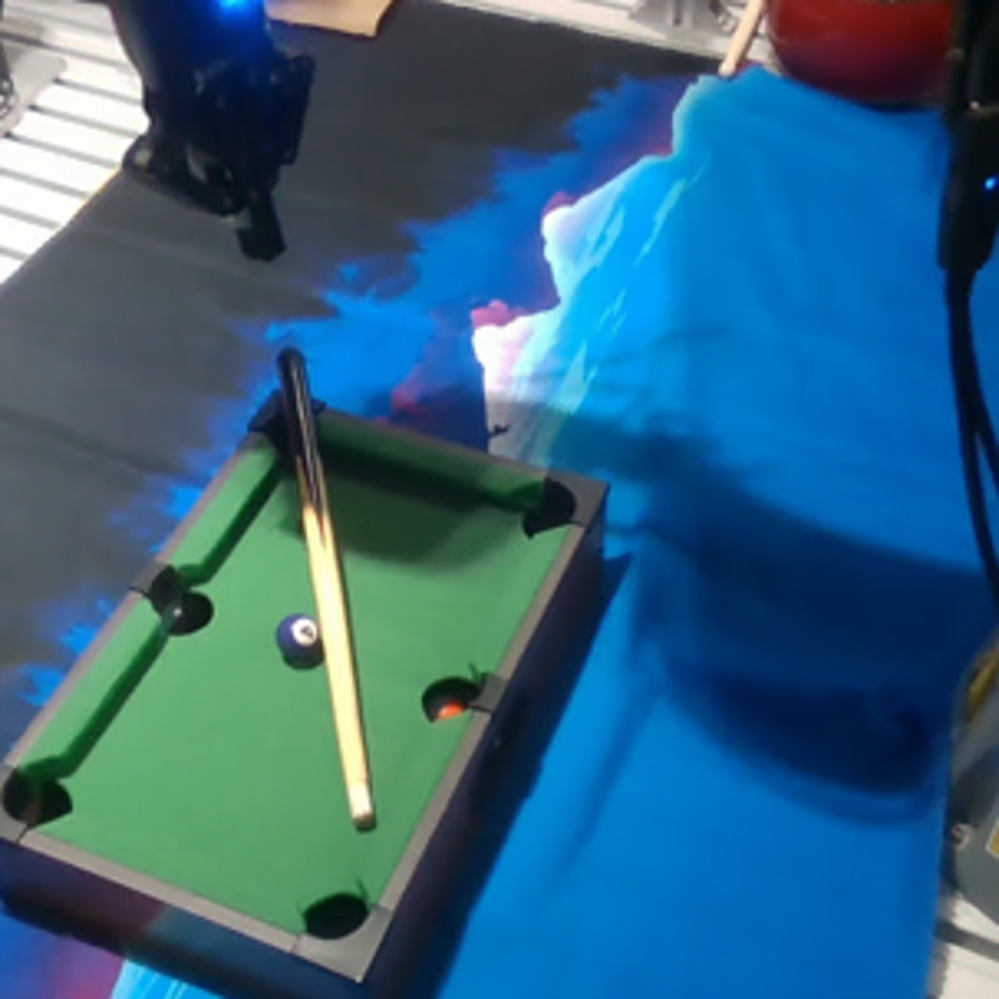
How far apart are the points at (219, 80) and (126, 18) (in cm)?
5.7
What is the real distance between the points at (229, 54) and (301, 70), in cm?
8.0
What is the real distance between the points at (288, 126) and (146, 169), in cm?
9.5
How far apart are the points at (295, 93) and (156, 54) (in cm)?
9.7
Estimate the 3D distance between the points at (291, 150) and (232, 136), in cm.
5.0
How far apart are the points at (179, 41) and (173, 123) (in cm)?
4.3
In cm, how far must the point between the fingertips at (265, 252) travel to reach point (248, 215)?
3.2
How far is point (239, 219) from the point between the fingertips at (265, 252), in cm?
3.5
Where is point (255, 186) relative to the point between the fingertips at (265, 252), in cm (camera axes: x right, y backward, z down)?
-0.2, 2.7, -3.0
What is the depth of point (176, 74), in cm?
73.7
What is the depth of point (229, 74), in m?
0.76
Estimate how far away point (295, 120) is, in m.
0.81
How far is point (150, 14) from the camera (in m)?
0.71
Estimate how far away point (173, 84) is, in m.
0.74
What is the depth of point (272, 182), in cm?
80.8
